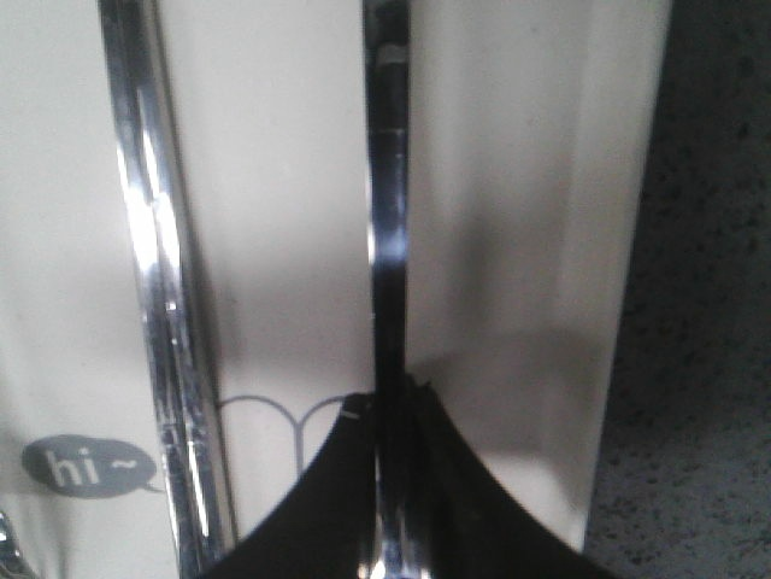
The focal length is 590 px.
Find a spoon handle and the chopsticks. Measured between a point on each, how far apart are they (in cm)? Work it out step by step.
Spoon handle: at (388, 217), depth ~ 10.2 cm
Chopsticks: at (157, 300), depth ~ 12.5 cm
Gap in the image plane ~ 5.1 cm
Depth gap = 12.5 - 10.2 = 2.3 cm
Distance = sqrt(gap in the image plane**2 + depth gap**2) = sqrt(5.1**2 + 2.3**2) = 5.6 cm
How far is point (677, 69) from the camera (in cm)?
10.6
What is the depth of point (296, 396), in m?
0.13
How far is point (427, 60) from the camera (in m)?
0.11
